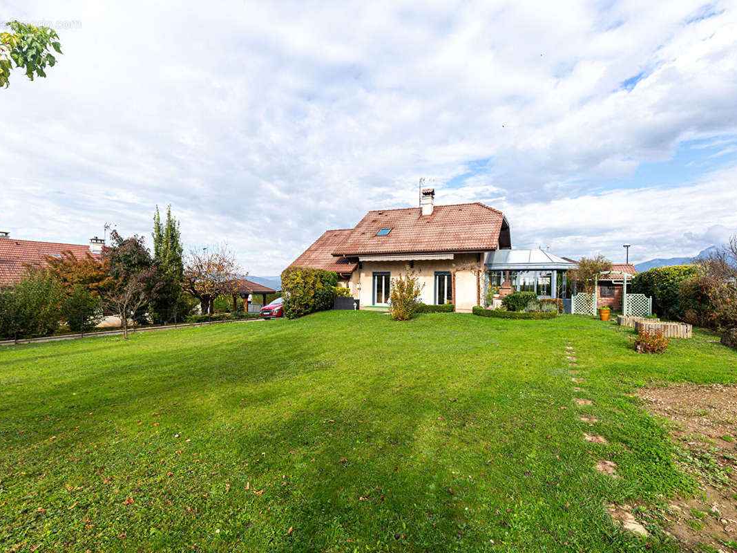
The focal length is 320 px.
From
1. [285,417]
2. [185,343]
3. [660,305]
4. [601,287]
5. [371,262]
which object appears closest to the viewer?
[285,417]

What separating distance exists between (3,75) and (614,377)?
970 cm

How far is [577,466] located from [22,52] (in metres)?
6.53

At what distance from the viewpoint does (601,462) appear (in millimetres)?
3633

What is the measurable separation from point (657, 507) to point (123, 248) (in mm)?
24048

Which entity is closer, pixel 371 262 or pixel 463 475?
pixel 463 475

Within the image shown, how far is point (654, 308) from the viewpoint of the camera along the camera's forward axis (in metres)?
16.1

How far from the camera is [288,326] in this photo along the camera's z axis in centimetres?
1495

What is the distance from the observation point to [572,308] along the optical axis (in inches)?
731

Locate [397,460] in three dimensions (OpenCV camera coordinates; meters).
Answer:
(0.34, 2.11, 3.72)

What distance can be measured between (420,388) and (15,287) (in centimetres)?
1857

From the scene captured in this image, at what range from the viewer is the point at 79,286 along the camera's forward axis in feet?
56.5

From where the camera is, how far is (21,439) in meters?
4.32

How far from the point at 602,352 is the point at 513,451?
6522 millimetres

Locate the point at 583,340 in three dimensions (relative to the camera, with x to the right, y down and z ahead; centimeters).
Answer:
(686, 204, 1020)

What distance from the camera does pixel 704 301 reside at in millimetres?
11751

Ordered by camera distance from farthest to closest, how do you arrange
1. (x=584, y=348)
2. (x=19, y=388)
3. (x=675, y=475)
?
1. (x=584, y=348)
2. (x=19, y=388)
3. (x=675, y=475)

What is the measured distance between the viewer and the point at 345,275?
22.1 metres

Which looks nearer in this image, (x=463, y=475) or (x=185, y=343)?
(x=463, y=475)

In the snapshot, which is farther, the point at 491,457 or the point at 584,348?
the point at 584,348

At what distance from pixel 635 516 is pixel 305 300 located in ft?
52.5

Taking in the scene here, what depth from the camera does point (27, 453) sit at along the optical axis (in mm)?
3945

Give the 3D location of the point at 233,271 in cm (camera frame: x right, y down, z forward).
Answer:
(-1117, -42, 2711)
